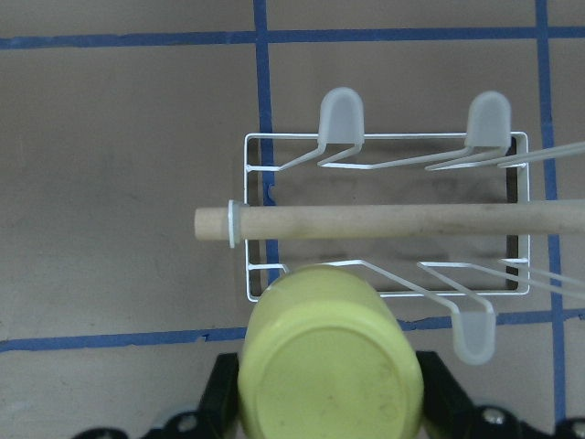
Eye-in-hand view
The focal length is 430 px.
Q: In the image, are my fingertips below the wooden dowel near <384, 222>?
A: Yes.
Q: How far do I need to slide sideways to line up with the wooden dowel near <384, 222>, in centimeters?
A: Right 2.5 cm.
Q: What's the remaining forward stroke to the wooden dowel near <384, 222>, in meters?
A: 0.021 m.
